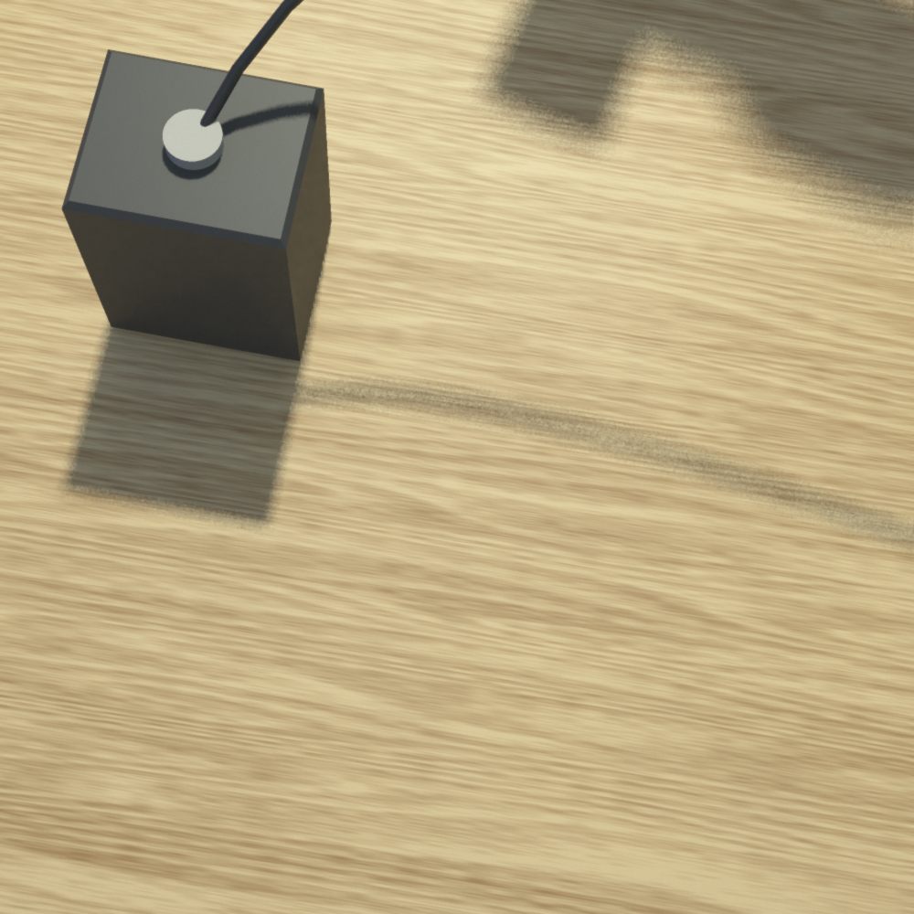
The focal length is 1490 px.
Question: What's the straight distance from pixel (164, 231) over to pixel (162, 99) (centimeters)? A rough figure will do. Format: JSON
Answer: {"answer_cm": 4}

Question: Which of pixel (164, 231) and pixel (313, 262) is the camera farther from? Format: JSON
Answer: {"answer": "pixel (313, 262)"}

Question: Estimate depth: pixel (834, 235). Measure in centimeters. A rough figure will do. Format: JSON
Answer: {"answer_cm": 54}

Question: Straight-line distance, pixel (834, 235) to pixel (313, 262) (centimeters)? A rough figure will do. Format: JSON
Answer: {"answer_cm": 19}

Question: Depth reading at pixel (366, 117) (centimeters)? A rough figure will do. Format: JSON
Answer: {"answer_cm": 55}

